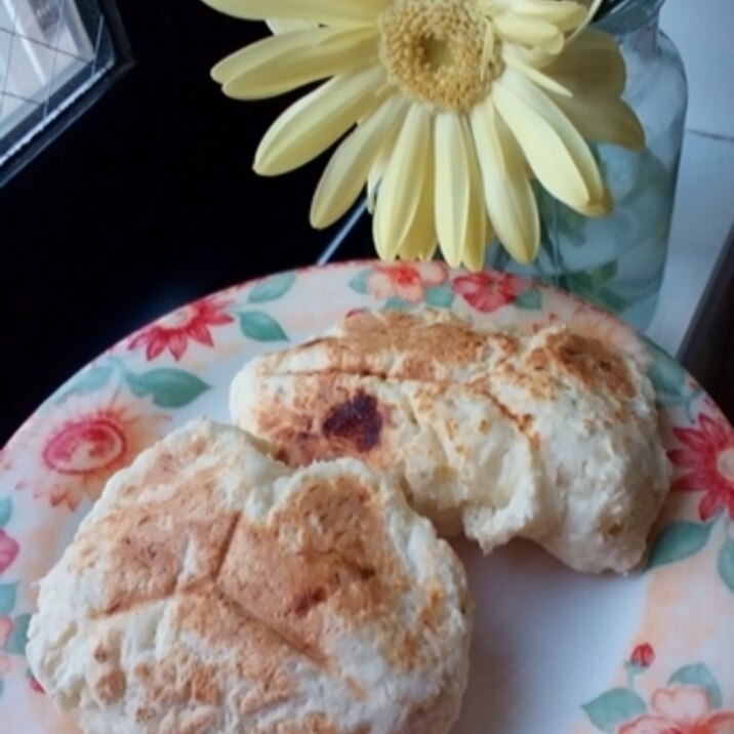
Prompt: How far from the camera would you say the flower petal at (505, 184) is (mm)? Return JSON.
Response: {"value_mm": 437}

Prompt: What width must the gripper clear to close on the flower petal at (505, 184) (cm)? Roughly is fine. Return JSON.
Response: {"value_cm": 1}

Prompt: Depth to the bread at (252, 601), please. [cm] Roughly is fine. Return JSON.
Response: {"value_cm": 41}

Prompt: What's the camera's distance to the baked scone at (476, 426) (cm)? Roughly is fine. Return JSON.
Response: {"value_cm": 44}

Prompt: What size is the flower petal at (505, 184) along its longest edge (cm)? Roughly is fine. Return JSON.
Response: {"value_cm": 4}

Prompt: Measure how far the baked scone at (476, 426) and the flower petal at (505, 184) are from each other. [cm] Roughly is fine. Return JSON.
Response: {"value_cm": 6}

